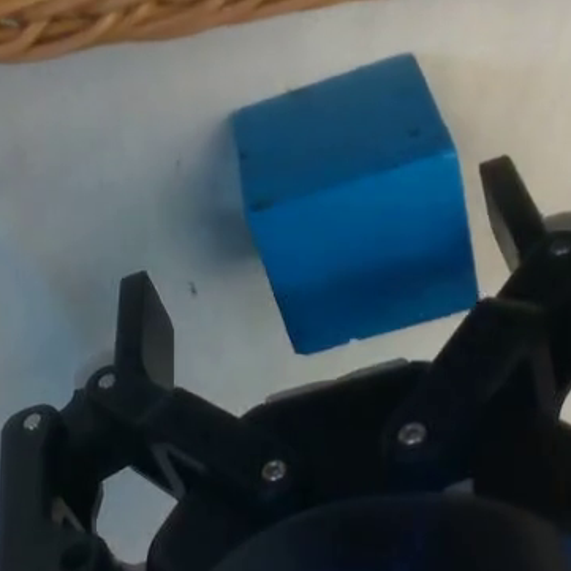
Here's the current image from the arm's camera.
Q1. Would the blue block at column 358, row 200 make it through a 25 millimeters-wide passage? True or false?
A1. false

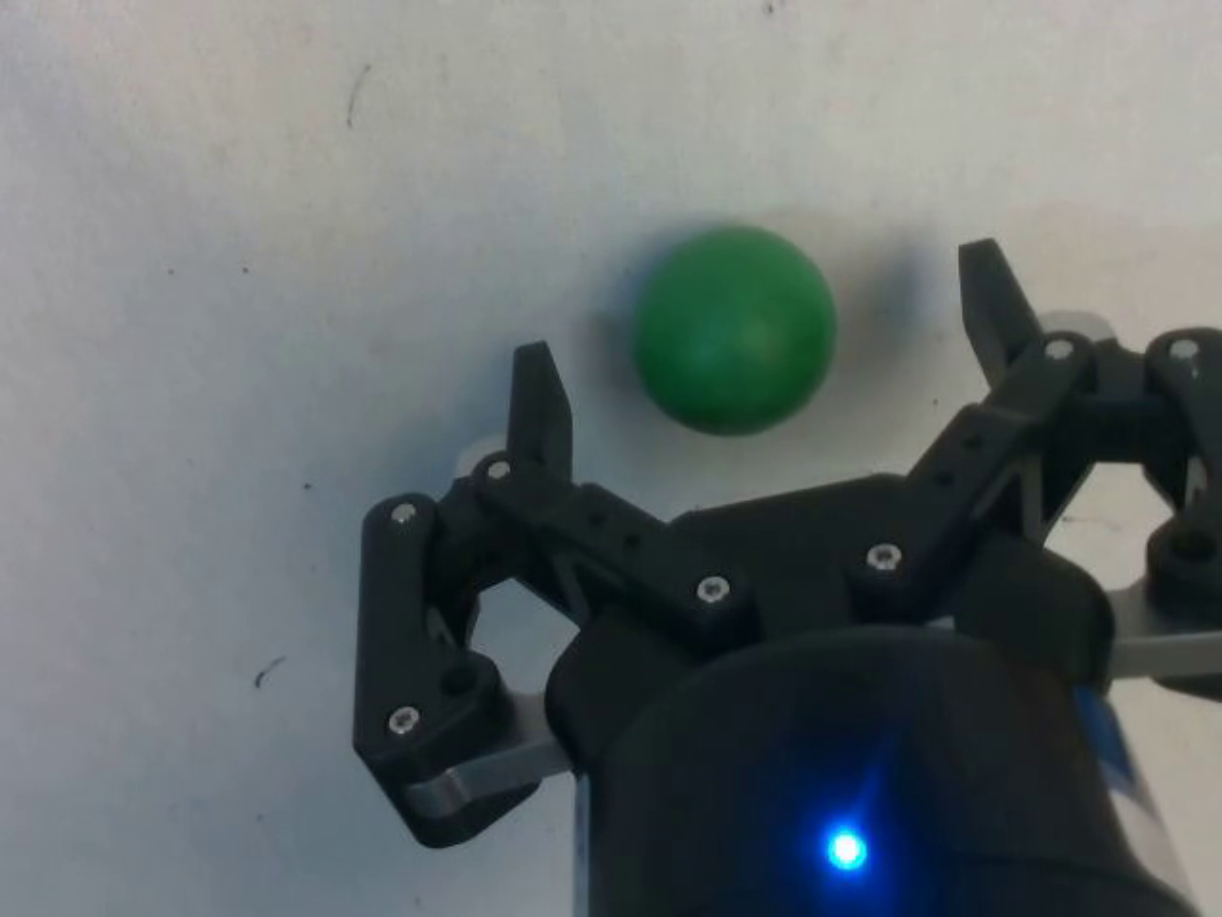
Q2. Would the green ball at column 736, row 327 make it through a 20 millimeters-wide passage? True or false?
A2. false

